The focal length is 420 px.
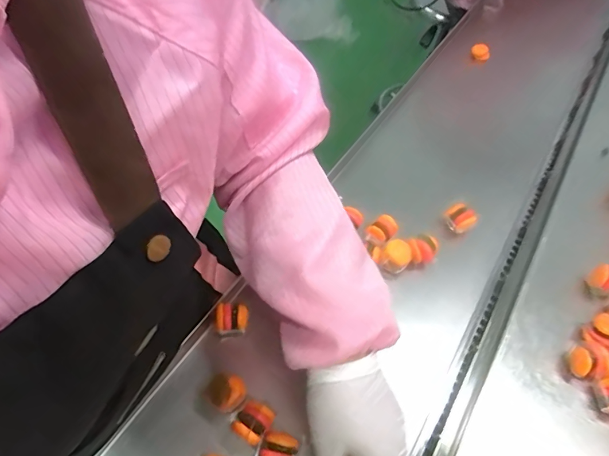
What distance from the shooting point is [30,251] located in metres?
0.189

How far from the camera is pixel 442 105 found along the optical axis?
1403mm

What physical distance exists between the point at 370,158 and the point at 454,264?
1.838 ft

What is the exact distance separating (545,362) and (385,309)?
0.217 meters

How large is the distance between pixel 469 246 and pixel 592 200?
1.058 metres

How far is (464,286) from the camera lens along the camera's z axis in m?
1.612

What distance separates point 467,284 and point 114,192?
1.588m

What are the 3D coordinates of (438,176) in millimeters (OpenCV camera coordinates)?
(507, -196, 1603)

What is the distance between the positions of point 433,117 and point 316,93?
4.001 ft

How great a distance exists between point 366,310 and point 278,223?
0.316 ft

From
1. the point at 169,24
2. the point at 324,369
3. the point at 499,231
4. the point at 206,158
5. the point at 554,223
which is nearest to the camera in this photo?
the point at 169,24

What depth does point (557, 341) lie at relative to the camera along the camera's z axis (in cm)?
44.9

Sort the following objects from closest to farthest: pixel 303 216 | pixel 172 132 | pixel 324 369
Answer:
pixel 172 132 → pixel 324 369 → pixel 303 216

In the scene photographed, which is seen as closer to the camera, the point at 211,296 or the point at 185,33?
the point at 185,33

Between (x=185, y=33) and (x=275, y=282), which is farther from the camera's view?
(x=275, y=282)

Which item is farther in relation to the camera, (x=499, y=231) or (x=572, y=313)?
(x=499, y=231)

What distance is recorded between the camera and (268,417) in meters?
0.373

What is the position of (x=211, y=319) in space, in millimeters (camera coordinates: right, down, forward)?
(-95, 94, 437)

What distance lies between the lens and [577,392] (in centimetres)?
42.1

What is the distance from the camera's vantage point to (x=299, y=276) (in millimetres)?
328

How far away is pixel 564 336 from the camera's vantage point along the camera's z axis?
454 mm

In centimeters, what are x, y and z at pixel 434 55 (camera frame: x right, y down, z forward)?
(41.9, -55.6, 137.2)

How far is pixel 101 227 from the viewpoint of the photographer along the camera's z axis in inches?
8.49
